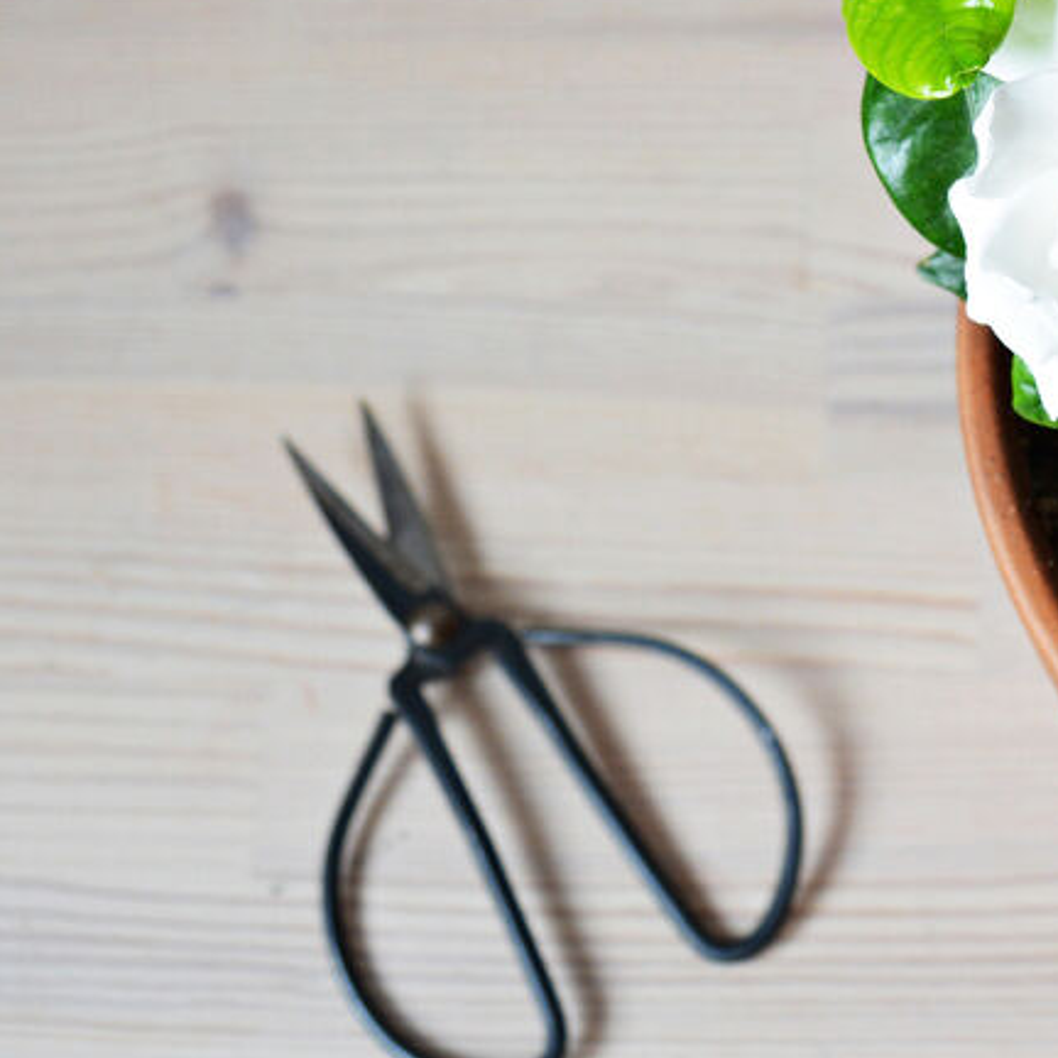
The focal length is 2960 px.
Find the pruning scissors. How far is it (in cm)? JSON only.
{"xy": [410, 704], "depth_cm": 84.2}
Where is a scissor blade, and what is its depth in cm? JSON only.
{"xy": [402, 505], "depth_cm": 86.9}
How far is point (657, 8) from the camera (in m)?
0.96
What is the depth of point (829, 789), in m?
0.84
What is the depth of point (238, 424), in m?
0.91
